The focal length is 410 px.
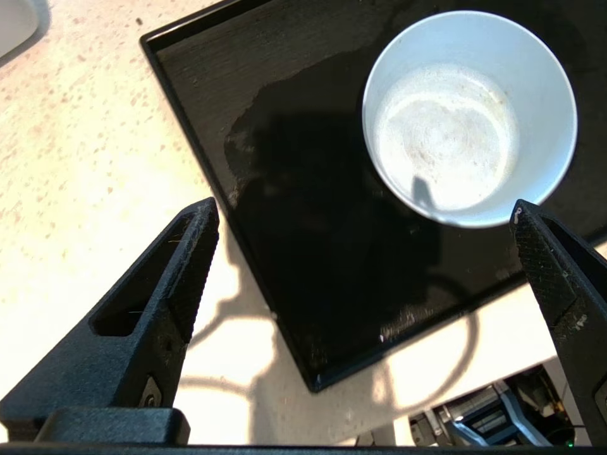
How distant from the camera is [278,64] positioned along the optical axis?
0.27 m

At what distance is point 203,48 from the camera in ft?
0.89

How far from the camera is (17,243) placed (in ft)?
0.87

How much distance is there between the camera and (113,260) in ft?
0.87

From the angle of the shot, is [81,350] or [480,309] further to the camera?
[480,309]

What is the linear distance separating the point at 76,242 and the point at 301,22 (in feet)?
0.67

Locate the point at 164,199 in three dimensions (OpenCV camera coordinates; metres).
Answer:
(-0.089, -0.018, 0.269)

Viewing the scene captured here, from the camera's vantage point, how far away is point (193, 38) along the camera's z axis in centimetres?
27.1

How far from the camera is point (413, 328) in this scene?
0.26 meters

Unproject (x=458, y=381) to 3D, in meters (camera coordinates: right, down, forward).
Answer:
(0.103, 0.103, 0.264)

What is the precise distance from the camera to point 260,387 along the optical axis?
0.26 m

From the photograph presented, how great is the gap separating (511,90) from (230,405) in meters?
0.26

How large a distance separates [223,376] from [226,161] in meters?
0.14

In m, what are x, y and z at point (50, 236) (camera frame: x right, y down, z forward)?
(-0.157, 0.006, 0.267)

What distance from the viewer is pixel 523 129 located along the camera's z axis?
24.2 centimetres

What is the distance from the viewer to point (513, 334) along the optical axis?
0.27 m

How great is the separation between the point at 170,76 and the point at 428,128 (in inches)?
6.72

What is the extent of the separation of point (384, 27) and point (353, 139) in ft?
0.27

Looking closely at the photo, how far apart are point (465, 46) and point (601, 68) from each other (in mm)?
118

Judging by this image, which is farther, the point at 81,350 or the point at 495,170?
the point at 495,170
